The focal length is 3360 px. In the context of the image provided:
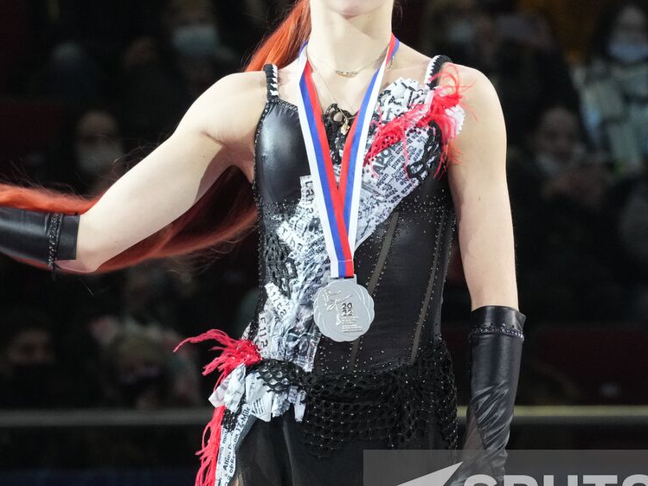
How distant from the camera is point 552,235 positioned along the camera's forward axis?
12876 millimetres

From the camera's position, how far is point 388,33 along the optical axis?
18.6 feet

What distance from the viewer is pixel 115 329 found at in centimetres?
1140

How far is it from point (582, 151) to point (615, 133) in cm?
46

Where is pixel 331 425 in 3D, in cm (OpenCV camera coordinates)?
(1, 29, 532)

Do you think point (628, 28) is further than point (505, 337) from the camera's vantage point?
Yes

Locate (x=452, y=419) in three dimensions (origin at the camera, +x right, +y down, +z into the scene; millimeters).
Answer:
(212, 291, 5519)

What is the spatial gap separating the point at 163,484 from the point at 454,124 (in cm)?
372

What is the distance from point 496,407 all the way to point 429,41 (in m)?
8.85

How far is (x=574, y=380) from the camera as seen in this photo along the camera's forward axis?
12.0 m

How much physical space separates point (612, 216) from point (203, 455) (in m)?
7.39

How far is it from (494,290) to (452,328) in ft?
20.0

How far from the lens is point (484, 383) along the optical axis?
17.5 ft

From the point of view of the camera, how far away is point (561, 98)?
549 inches

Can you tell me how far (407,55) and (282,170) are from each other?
1.27 feet

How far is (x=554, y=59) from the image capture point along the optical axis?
14080 mm

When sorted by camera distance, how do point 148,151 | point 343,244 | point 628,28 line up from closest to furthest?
point 343,244, point 148,151, point 628,28

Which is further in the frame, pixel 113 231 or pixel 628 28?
pixel 628 28

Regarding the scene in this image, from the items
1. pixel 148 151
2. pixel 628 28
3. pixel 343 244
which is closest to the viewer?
pixel 343 244

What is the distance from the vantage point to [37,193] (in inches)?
238

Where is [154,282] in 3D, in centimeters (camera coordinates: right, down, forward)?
(-61, 14, 1202)

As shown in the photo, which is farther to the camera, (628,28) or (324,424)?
(628,28)

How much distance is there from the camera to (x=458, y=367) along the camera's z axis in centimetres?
1156
